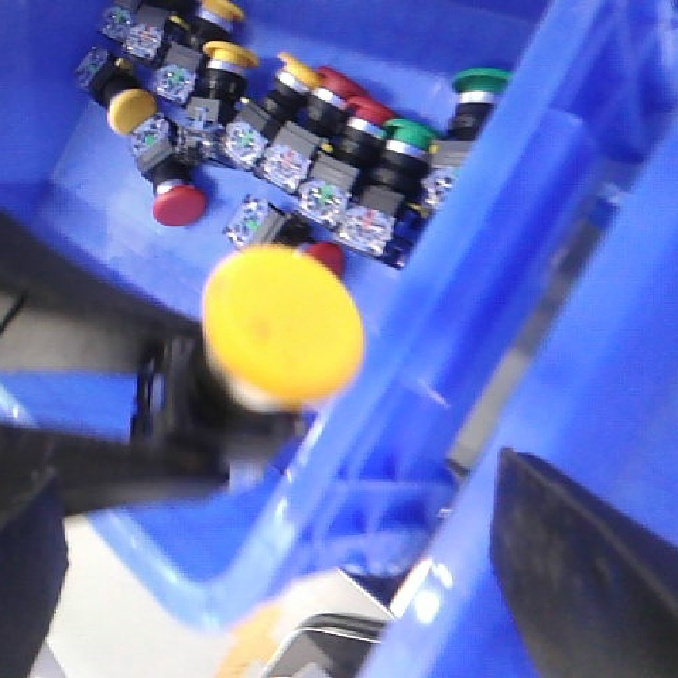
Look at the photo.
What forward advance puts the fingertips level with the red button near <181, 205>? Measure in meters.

0.376 meters

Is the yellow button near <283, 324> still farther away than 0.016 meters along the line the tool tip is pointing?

yes

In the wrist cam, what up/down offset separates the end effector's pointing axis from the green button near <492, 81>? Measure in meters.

up: 0.062 meters

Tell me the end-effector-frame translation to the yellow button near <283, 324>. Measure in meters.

right: 0.002 meters, up: 0.021 meters, forward: 0.034 meters

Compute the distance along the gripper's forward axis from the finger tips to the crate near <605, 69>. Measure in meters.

0.168 meters

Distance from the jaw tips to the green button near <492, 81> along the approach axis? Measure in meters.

0.284 meters

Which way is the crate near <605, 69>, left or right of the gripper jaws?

right

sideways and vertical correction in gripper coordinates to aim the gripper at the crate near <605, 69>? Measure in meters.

right: 0.122 meters, up: 0.068 meters

